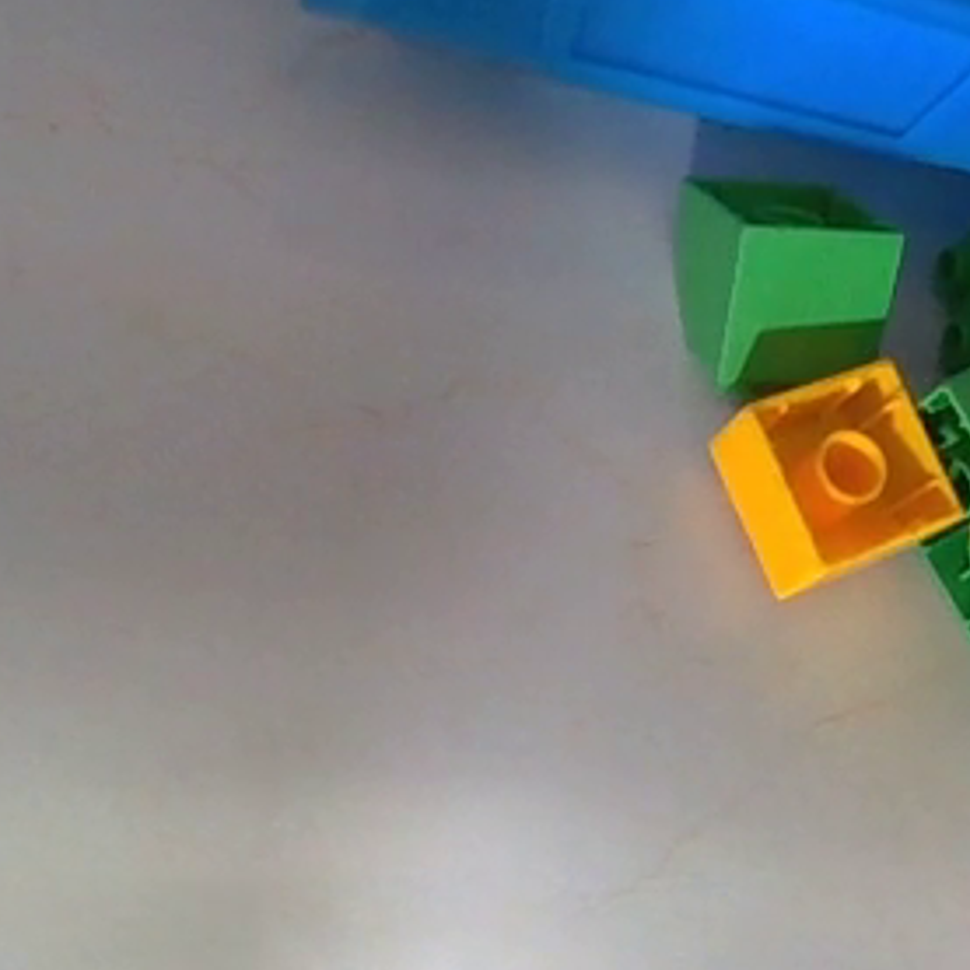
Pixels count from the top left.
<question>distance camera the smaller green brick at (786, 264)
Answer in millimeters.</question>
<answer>The range from the camera to the smaller green brick at (786, 264) is 239 mm.</answer>
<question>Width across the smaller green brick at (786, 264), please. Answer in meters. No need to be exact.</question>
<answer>The real-world width of the smaller green brick at (786, 264) is close to 0.04 m.</answer>
